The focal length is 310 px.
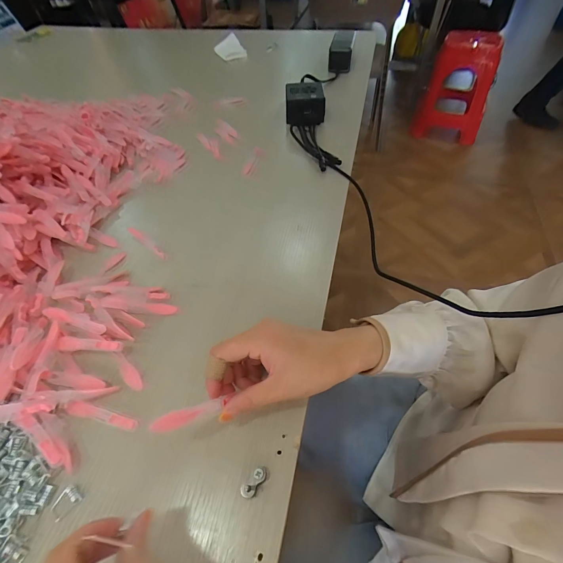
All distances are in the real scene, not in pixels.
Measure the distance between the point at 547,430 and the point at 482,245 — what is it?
1.387 meters

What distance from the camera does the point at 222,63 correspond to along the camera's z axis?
3.130 ft

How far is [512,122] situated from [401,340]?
7.264ft

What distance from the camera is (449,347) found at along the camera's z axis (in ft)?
1.023

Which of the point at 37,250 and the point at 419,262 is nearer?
the point at 37,250

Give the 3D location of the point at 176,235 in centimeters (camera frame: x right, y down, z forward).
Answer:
(-20.3, -8.9, 59.7)

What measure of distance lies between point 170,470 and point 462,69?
102.64 inches

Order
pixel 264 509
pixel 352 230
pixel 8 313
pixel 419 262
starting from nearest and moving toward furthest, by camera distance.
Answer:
pixel 264 509, pixel 8 313, pixel 419 262, pixel 352 230

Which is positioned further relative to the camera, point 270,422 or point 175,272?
point 175,272

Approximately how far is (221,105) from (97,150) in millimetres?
281

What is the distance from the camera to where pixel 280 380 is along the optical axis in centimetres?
25.3

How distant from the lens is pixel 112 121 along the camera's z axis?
60.6 cm

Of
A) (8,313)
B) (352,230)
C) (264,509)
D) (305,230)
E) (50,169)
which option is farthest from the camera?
(352,230)

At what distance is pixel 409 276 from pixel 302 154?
0.924 meters

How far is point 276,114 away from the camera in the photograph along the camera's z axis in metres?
0.629

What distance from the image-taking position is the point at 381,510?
0.385m

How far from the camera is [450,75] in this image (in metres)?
1.935

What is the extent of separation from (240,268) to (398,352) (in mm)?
442

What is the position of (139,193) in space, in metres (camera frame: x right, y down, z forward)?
(-0.238, -0.148, 0.516)

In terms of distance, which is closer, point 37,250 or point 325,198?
point 37,250

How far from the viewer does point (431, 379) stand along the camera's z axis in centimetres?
33.2

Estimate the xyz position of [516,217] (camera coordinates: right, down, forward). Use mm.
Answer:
(1097, -299, 1441)

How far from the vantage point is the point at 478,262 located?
1.283 m
